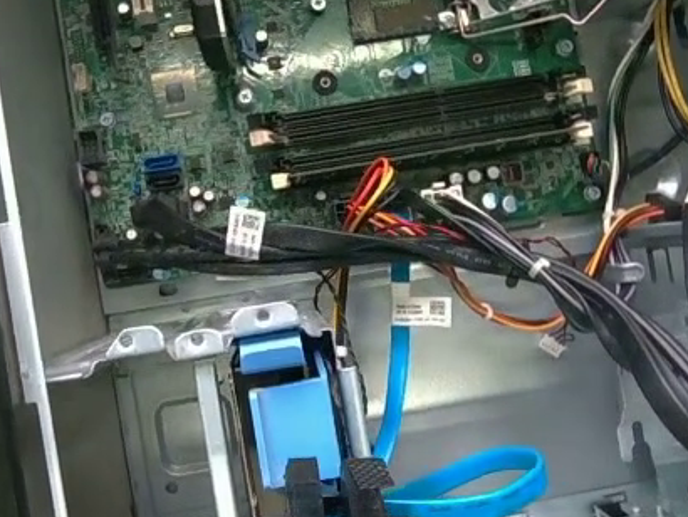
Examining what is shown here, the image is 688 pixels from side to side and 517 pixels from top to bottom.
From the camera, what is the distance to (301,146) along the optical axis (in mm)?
309

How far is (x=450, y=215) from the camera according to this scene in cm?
27.8

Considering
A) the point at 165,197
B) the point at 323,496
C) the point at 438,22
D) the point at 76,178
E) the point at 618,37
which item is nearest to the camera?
the point at 323,496

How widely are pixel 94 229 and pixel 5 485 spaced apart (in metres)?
0.164

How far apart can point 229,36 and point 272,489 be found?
17.2cm

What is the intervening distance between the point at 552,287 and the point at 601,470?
0.140 m

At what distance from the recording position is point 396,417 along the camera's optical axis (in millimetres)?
274

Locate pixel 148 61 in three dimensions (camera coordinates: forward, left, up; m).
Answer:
(0.308, 0.093, 0.094)

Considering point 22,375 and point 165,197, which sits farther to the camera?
point 165,197

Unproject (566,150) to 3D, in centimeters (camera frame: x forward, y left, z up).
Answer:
(33.0, -10.7, 5.3)

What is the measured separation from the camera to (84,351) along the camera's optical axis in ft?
0.711

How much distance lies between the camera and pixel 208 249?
249 mm

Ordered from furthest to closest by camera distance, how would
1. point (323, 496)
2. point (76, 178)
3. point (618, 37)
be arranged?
point (618, 37), point (76, 178), point (323, 496)

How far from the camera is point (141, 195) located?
30.5cm

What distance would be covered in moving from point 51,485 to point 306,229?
12.1cm

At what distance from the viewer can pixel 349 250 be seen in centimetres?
24.8

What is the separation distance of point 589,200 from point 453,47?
9.9cm

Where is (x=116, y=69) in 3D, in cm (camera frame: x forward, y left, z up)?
(30.6, 10.8, 9.0)

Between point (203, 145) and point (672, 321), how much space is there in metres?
0.217

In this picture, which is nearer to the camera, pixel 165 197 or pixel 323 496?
pixel 323 496

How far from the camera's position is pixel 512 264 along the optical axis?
0.869 feet

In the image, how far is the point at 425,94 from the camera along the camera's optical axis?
1.037 feet

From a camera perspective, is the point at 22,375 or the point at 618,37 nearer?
the point at 22,375
